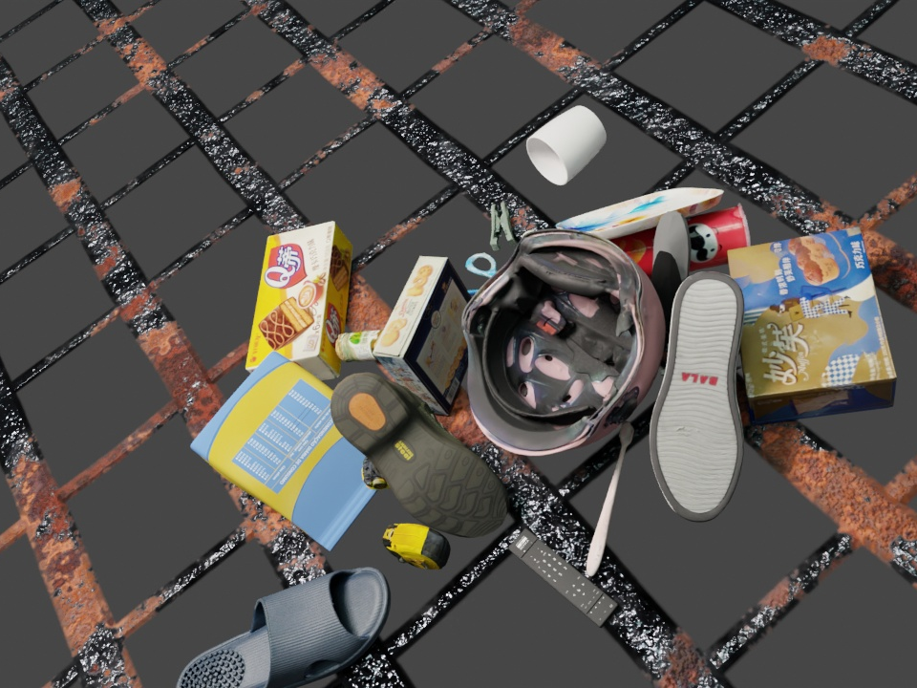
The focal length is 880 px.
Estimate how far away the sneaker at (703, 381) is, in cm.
95.3
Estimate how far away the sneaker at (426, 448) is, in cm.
99.9
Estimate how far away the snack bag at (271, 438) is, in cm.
107.0
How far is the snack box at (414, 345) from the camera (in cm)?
107.0
